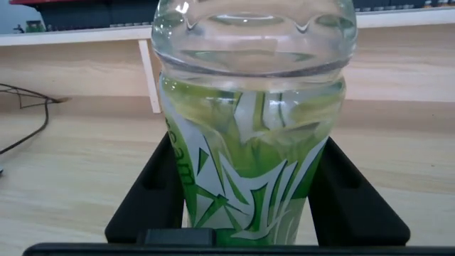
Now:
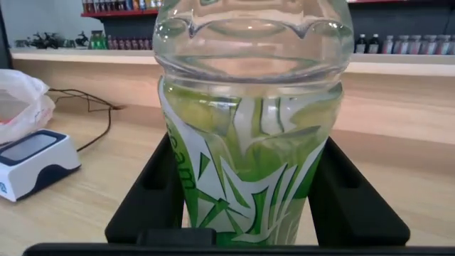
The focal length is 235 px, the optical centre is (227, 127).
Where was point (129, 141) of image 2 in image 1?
[72, 136]
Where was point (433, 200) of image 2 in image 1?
[408, 160]
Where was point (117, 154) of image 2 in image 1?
[56, 153]
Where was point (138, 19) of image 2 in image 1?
[83, 5]
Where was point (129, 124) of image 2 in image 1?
[73, 117]
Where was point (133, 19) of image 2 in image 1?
[76, 6]
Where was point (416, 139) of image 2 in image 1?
[384, 101]
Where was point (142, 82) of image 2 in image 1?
[85, 69]
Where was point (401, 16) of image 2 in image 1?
out of view
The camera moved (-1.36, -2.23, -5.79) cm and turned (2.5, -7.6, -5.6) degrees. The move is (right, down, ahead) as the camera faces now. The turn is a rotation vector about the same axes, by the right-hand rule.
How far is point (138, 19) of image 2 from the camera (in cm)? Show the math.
In image 1: (83, 5)
Lens distortion: small
Without the rotation = (83, 5) rotated by (-2.5, 7.6, 5.6) degrees = (136, 14)
Parallax in y = 14 - 19 = -5 px, too small to triangulate
Estimated depth ≈ 225.9 cm
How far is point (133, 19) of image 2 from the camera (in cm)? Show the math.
In image 1: (76, 6)
Lens distortion: small
Without the rotation = (76, 6) rotated by (-2.5, 7.6, 5.6) degrees = (130, 15)
Parallax in y = 15 - 19 = -4 px, too small to triangulate
Estimated depth ≈ 226.9 cm
